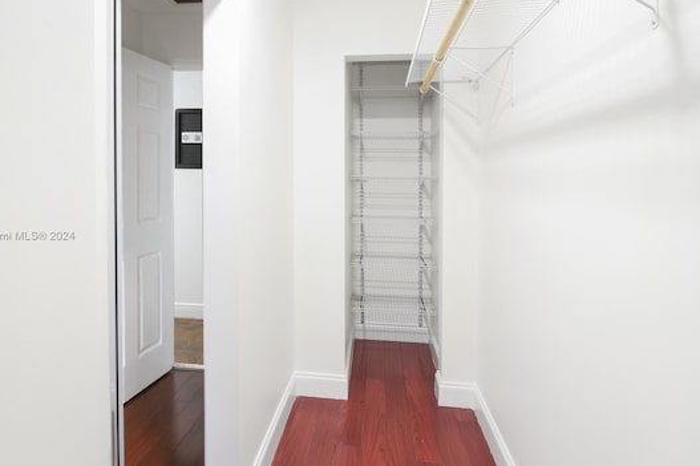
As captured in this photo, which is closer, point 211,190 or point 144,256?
point 211,190

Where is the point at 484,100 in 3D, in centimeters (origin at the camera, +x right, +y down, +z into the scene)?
(70, -69, 238)

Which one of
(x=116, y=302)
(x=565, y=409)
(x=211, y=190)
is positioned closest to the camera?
(x=116, y=302)

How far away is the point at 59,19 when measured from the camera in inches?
22.2

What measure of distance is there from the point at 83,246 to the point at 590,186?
1152 millimetres

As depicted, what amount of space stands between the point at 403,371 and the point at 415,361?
0.21 m

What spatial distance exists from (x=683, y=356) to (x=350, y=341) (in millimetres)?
2566

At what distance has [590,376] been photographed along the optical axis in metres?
1.18

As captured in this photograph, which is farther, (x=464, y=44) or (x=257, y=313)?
(x=464, y=44)

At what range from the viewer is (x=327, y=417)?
2.52 metres

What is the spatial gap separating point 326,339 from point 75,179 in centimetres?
230

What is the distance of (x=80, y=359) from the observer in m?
0.63

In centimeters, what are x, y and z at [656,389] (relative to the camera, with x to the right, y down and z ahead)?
(60, 31, 91)

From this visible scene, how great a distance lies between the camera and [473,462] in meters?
2.11

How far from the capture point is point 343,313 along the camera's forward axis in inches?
108

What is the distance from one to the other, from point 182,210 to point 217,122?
297 centimetres

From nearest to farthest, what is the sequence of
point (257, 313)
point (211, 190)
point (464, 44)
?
1. point (211, 190)
2. point (257, 313)
3. point (464, 44)

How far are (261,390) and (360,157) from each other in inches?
86.5

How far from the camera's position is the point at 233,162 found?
62.2 inches

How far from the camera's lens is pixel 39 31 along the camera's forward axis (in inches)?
20.9

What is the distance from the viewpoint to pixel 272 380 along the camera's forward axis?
221cm

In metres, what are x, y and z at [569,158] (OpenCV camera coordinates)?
(0.63, -0.21, 1.32)

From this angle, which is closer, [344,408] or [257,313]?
[257,313]
